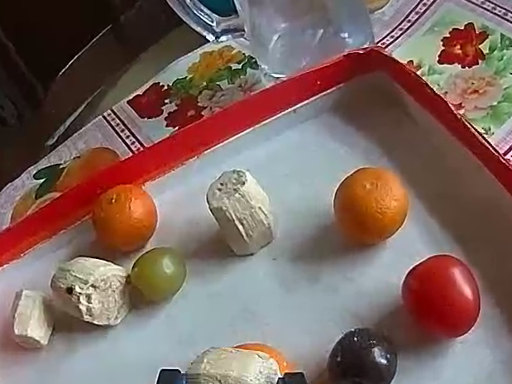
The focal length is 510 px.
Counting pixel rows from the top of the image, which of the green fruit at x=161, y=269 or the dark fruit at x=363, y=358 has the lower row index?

The green fruit

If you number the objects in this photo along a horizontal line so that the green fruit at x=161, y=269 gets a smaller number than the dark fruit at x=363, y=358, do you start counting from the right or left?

Left

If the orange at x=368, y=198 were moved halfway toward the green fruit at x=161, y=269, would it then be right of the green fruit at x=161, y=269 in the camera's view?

Yes

